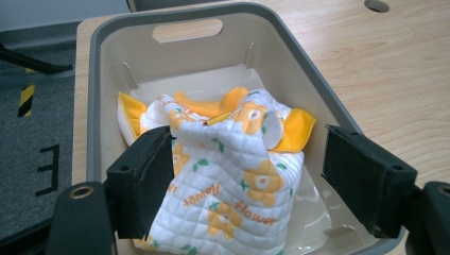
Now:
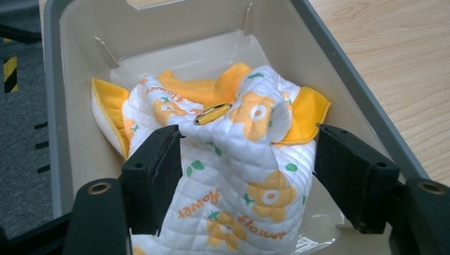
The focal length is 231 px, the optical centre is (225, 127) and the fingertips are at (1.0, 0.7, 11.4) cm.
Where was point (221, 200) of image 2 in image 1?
[221, 190]
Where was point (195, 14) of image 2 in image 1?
[206, 49]
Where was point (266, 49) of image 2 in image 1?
[264, 79]
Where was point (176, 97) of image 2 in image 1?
[187, 109]
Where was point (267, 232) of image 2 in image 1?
[260, 216]
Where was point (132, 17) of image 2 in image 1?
[155, 48]
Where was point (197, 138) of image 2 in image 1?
[205, 136]
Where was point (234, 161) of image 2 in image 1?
[234, 152]
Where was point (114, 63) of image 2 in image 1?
[134, 84]
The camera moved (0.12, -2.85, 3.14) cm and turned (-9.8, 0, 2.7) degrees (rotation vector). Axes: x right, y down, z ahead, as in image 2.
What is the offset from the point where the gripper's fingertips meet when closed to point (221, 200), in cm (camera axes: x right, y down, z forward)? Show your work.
In image 1: (221, 190)
Lens distortion: small
With the camera's turn undone = (221, 190) rotated by (9.8, 0, -2.7) degrees = (223, 149)
Disparity in y = 149 - 200 = -51 px
Pixels from centre = 149 - 127 = 22 px
Depth = (focal length * move down - pixels from centre * move ahead) / disparity = (231 * (-2.85) - 22 * 3.14) / (-51) = (-658.35 - 69.08) / (-51) = -727.43 / (-51) = 14.3 cm
Right of the camera = (x - centre x) * depth / focal length = (221 - 225) * 14.3 / 231 = -0.2 cm
Down from the camera = (y - centre y) * depth / focal length = (200 - 127) * 14.3 / 231 = 4.5 cm
From the fingertips = (right, down, depth) - fingertips = (-0.2, 4.5, 14.3) - (1.0, 0.7, 11.4) = (-1.2, 3.8, 2.9) cm
Is that point where the fingertips would close? no
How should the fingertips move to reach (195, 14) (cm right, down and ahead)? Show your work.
In image 1: (206, 49)
Lens distortion: small
With the camera's turn undone = (206, 49) rotated by (9.8, 0, -2.7) degrees = (200, 3)
Disparity in y = 3 - 14 = -11 px
Pixels from centre = 3 - 127 = -124 px
Depth = (focal length * move down - pixels from centre * move ahead) / disparity = (231 * (-2.85) - (-124) * 3.14) / (-11) = (-658.35 - (-389.36)) / (-11) = -268.99 / (-11) = 24.5 cm
Right of the camera = (x - centre x) * depth / focal length = (195 - 225) * 24.5 / 231 = -3.2 cm
Down from the camera = (y - centre y) * depth / focal length = (14 - 127) * 24.5 / 231 = -12.0 cm
From the fingertips = (right, down, depth) - fingertips = (-3.2, -12.0, 24.5) - (1.0, 0.7, 11.4) = (-4.2, -12.7, 13.1) cm
Is that point where the fingertips would close? no
